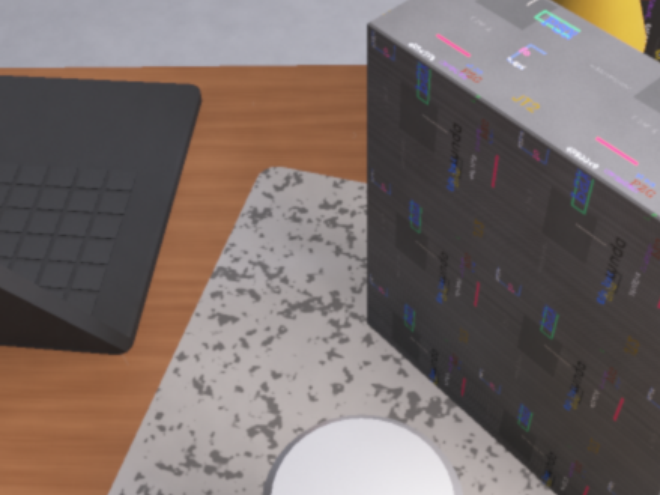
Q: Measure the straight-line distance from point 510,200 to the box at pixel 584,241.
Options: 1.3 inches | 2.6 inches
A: 1.3 inches
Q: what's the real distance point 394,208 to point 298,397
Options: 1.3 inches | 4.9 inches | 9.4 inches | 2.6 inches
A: 4.9 inches
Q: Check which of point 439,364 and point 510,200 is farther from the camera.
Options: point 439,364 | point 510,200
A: point 439,364
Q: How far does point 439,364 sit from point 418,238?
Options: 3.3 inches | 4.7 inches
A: 3.3 inches
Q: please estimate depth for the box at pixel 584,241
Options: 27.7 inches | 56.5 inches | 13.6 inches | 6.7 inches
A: 13.6 inches
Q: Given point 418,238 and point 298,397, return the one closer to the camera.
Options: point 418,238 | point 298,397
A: point 418,238
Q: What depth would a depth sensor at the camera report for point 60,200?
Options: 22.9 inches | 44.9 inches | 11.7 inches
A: 22.9 inches
